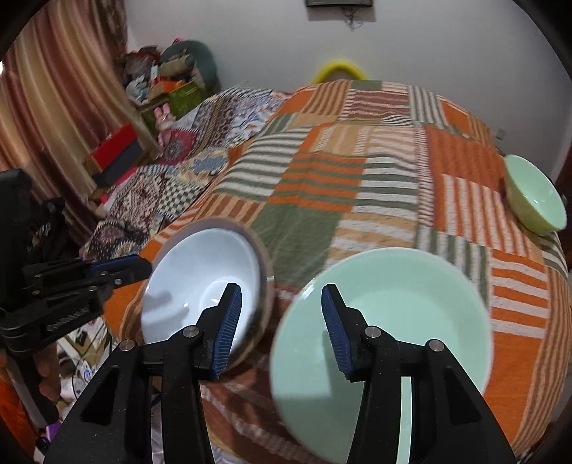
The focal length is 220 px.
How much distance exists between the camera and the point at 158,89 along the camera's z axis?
1026mm

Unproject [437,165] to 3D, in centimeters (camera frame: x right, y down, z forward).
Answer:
(22.6, -10.3, 24.6)

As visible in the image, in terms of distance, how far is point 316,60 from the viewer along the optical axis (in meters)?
1.08

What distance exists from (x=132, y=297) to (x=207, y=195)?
8.27 inches

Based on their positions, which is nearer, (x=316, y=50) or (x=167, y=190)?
(x=167, y=190)

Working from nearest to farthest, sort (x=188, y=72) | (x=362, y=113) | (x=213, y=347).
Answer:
(x=213, y=347) < (x=362, y=113) < (x=188, y=72)

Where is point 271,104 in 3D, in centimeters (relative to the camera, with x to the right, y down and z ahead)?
(-3.0, -50.4, 73.1)

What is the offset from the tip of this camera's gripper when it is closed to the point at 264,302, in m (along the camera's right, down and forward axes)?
(-0.013, 0.014, 0.037)

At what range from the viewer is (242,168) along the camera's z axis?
0.35 m

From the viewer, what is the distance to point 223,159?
2.216 feet

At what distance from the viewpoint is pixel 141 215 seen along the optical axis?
61.8 centimetres

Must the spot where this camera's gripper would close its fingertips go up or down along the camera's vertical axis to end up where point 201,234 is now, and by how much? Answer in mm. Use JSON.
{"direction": "up", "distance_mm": 39}

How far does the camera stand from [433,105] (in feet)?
1.47

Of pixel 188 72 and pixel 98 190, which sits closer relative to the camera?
pixel 98 190

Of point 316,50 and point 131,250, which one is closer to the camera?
point 131,250

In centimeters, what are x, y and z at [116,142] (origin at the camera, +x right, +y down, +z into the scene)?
(-74.0, -43.1, 73.3)

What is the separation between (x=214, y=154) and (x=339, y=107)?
449 mm

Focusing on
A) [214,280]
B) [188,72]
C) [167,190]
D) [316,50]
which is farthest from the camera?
[188,72]

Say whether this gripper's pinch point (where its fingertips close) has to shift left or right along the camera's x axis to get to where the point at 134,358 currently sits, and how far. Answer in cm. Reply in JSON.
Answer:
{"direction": "left", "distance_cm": 5.4}

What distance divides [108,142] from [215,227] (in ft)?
3.07

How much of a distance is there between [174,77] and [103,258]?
4.918 ft

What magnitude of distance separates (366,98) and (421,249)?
0.58 metres

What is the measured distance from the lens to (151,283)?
21.1cm

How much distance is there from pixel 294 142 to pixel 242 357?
1.119 feet

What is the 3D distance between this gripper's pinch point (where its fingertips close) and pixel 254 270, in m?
0.06

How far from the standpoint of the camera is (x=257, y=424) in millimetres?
135

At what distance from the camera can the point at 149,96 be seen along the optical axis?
107.3 centimetres
